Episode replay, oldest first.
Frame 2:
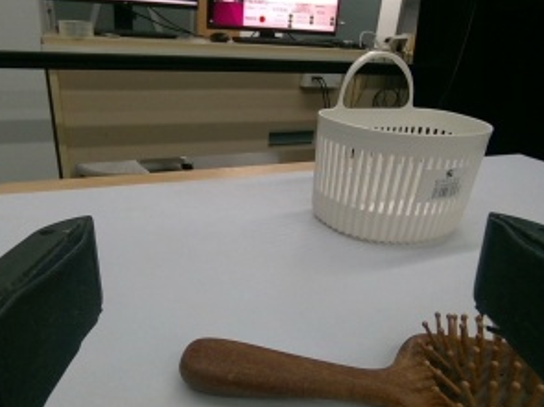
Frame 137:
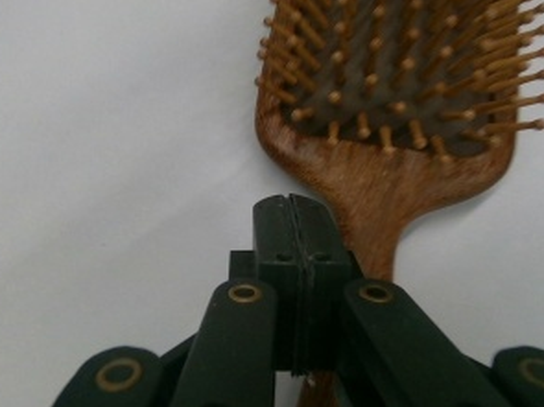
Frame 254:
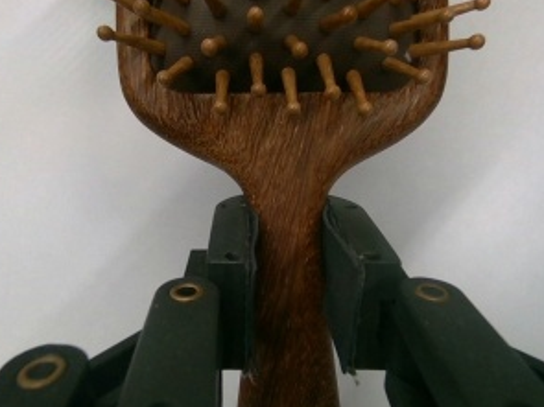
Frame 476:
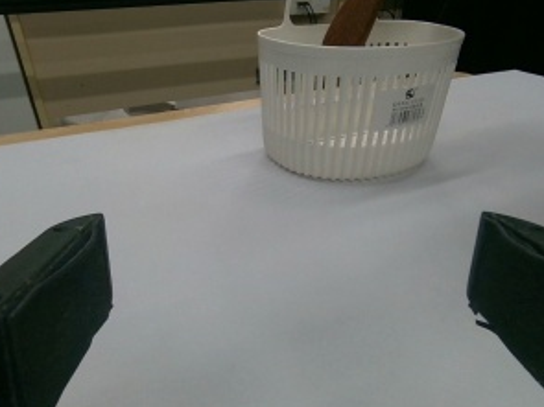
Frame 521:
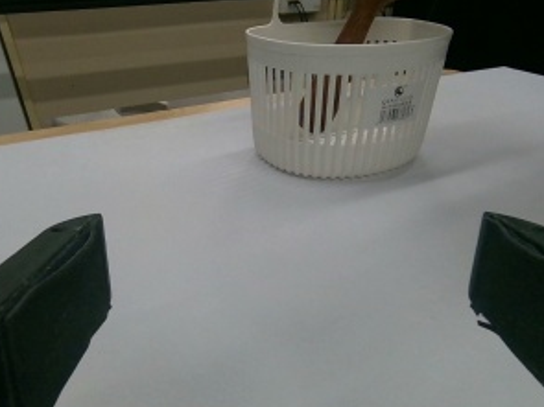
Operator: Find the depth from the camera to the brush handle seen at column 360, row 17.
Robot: Around 32.0 cm
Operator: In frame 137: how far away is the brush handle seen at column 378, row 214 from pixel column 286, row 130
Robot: Around 3.3 cm
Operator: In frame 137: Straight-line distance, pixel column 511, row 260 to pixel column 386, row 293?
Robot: Around 7.9 cm
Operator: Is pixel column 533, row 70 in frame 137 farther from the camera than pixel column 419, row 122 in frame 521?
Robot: Nope
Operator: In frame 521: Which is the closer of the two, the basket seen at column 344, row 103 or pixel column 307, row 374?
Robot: Pixel column 307, row 374
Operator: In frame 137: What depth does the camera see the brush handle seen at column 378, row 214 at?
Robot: Around 10.2 cm
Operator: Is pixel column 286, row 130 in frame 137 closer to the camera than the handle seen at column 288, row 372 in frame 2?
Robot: Yep
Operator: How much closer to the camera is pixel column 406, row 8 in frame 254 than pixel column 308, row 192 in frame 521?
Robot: 21.2 cm
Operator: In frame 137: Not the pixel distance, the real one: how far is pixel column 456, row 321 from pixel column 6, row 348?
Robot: Around 14.2 cm
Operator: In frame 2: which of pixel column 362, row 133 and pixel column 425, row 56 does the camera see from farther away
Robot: Pixel column 425, row 56
